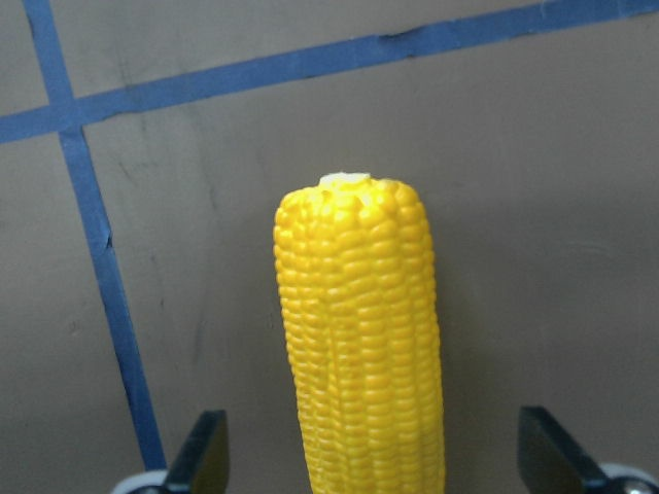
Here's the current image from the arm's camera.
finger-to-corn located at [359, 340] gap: 3.7cm.
